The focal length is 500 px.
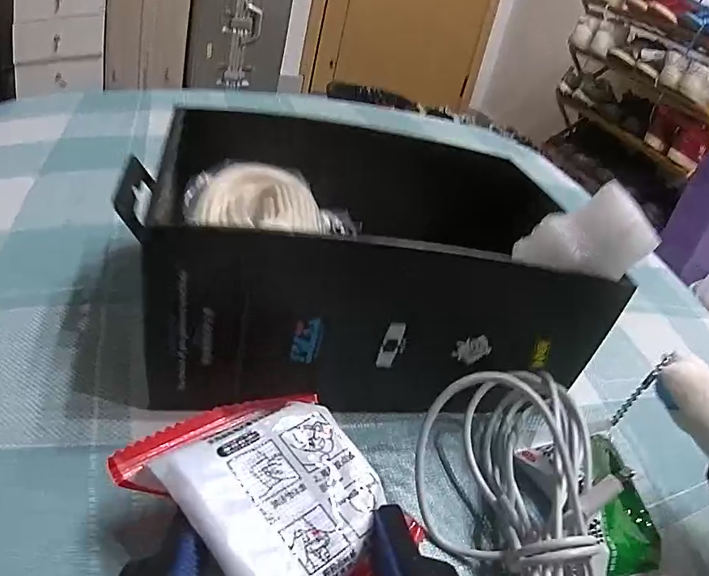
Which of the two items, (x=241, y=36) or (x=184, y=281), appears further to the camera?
(x=241, y=36)

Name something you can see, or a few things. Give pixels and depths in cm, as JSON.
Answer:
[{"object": "black box", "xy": [375, 331], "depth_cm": 15.9}, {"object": "red-edged white pouch", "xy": [274, 500], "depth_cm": 10.5}]

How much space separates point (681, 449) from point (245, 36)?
5.940ft

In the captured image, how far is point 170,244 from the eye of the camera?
125 mm

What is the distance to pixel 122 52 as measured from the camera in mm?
1534

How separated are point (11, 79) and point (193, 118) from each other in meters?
1.934

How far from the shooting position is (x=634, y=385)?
10.13 inches

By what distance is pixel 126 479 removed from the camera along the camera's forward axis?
4.06 inches

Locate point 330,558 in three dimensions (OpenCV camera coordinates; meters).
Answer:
(-0.004, 0.060, 0.099)

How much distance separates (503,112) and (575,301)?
254.9 cm

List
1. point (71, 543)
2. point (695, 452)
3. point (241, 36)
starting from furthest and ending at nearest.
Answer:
1. point (241, 36)
2. point (695, 452)
3. point (71, 543)

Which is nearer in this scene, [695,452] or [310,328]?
[310,328]

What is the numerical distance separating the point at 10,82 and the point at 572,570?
7.038 feet

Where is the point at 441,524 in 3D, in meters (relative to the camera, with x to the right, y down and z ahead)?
(0.031, 0.078, 0.153)

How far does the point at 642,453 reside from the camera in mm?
211

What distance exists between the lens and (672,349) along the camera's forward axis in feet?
1.022

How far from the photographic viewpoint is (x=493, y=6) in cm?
227.1

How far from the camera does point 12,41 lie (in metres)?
1.331
